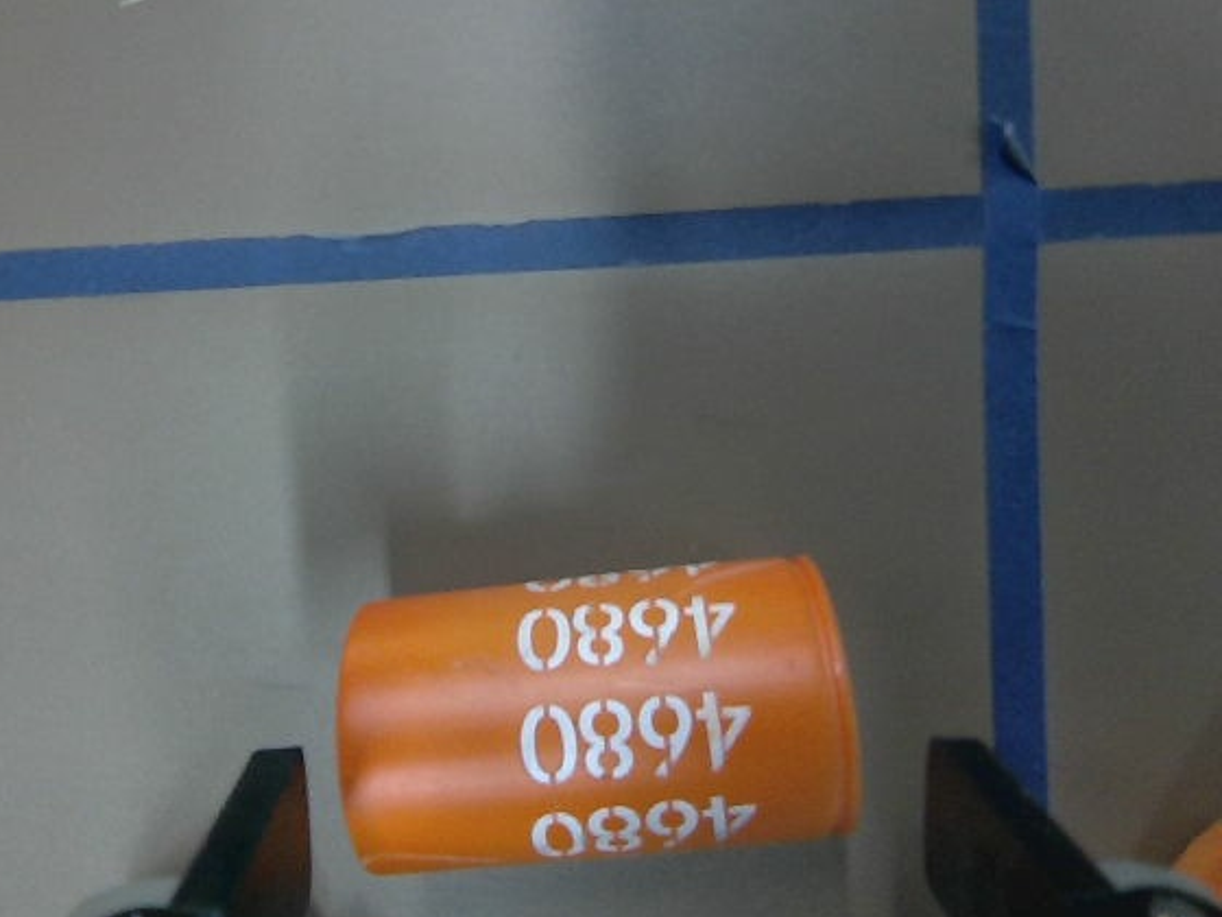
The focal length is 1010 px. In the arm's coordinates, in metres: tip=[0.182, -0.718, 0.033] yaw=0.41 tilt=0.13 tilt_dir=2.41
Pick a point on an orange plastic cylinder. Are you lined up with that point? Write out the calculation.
Orange plastic cylinder: pixel (633, 710)
Spot straight below the gripper: (608, 766)
Offset right in the image ≈ 0.004 m
Offset up in the image ≈ 0.010 m
Image right, in the arm's axes = (cos(yaw), sin(yaw)) = (cos(0.41), sin(0.41)) = (0.917, 0.399)
Image up, in the arm's axes = (-sin(yaw), cos(yaw)) = (-0.399, 0.917)
Move = offset right × image right + offset up × image up = 0.004 × (0.917, 0.399) + 0.010 × (-0.399, 0.917) = (0.000, 0.011) m
Target = tip + move = (0.182, -0.718) + (0.000, 0.011) = (0.182, -0.707) m
Distance to move = √(0.000² + 0.011²) = 0.011 m
Lined up (within 0.02 m)? 0.011 < 0.02, so yes
